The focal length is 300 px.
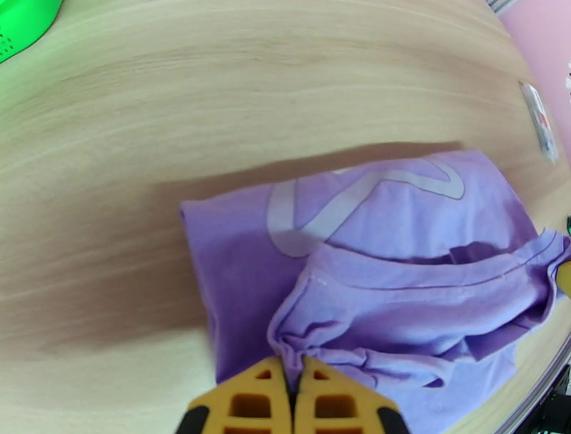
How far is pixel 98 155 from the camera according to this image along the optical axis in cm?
15.6

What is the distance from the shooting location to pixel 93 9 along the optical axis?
0.17 meters

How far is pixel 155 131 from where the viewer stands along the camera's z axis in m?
0.17

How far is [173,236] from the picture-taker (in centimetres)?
16.3

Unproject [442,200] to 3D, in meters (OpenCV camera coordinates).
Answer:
(0.092, -0.014, 0.164)

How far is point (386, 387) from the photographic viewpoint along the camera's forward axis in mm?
121

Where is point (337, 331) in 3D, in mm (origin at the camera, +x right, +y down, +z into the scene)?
(19, 44, 115)

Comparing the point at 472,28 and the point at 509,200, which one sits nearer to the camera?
the point at 509,200

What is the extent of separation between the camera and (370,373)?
0.12 m

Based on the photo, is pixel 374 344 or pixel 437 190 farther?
pixel 437 190

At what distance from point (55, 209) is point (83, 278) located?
0.160 feet

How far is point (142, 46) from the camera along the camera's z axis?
175 mm

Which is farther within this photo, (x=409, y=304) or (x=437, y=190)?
(x=437, y=190)

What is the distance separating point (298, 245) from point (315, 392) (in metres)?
0.08

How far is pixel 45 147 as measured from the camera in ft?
0.47

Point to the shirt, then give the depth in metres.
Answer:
[385,243], 0.147 metres

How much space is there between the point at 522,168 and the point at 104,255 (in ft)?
1.38

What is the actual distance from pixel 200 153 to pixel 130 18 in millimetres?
151
